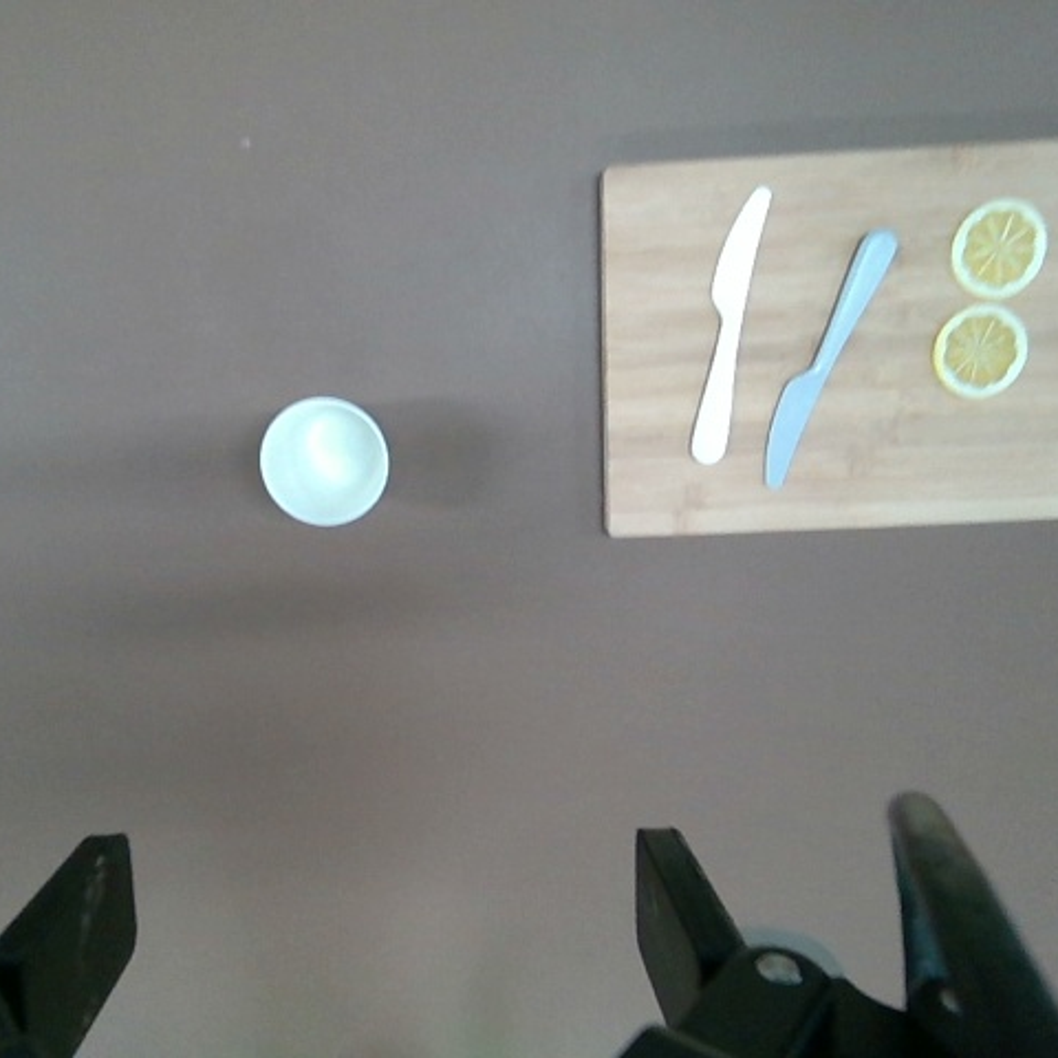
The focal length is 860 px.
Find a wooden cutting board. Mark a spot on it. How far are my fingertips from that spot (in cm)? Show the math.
Where the fingertips would meet: at (383, 843), depth: about 16.4 cm
Wooden cutting board: at (898, 452), depth: about 56.2 cm
Forward = object depth - fingertip depth = 56.2 - 16.4 = 39.8 cm
Right of the fingertips: about 31.5 cm
Down from the fingertips: about -11.3 cm
Straight-line distance = sqrt(forward^2 + right^2 + down^2) = sqrt(39.8^2 + 31.5^2 + (-11.3)^2) = 52.0 cm
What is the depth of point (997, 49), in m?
0.519
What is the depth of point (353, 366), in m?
0.576
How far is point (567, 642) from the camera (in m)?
0.608
